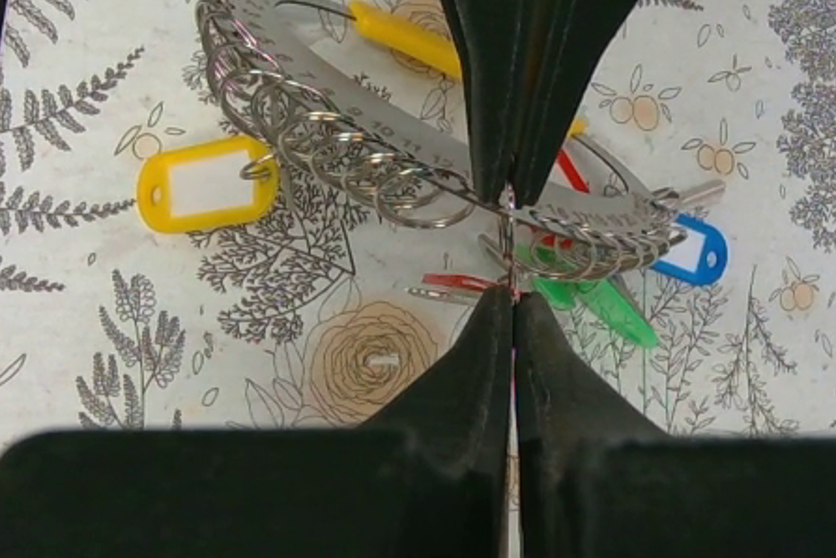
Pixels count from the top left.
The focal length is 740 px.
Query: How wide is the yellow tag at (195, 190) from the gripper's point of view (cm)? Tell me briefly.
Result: Somewhere near 2.3 centimetres.
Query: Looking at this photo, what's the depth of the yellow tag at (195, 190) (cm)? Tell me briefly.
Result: It's roughly 19.0 centimetres from the lens.
